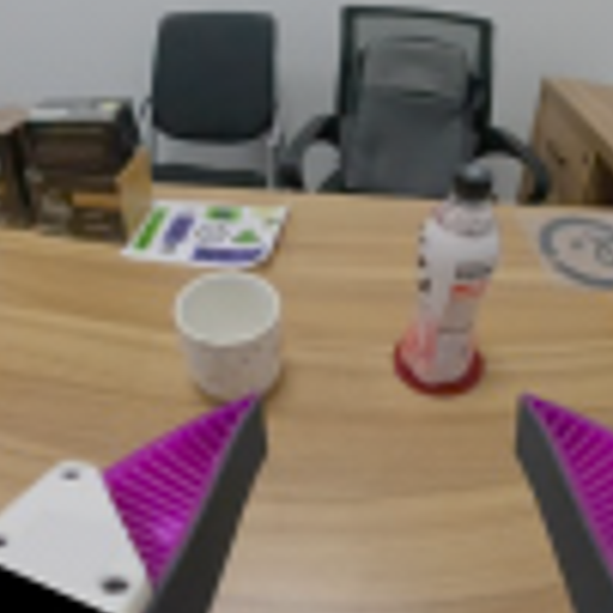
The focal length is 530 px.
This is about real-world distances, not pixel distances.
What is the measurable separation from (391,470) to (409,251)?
1.041 ft

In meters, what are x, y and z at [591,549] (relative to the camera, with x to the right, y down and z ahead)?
(0.051, 0.050, 0.083)

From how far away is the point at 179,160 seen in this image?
1.853 metres

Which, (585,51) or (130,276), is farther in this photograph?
(585,51)

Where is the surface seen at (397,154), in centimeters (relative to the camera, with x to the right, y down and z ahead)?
(21.8, -36.7, 123.9)

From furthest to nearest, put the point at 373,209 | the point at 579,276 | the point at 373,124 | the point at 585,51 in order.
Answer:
the point at 585,51
the point at 373,124
the point at 373,209
the point at 579,276

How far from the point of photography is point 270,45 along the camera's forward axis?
139.5 centimetres

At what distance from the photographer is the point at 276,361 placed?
0.460 meters

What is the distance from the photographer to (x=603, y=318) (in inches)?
21.62

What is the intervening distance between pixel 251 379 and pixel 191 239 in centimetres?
28.3

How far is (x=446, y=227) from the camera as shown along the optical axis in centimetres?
38.1

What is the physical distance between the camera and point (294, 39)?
1606 mm

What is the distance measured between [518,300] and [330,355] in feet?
0.765

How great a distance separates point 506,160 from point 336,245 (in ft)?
4.614

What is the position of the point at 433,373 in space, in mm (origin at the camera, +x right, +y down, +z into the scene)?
(112, 62, 469)

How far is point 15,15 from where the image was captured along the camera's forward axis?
61.83 inches

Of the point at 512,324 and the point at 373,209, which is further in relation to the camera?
the point at 373,209

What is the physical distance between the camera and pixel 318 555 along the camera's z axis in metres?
0.369

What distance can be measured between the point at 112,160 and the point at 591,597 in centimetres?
62.1

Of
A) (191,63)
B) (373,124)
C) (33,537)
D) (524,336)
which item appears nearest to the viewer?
(33,537)

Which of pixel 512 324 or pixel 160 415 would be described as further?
pixel 512 324

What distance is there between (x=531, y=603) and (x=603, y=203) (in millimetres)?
1027

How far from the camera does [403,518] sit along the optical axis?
0.391m
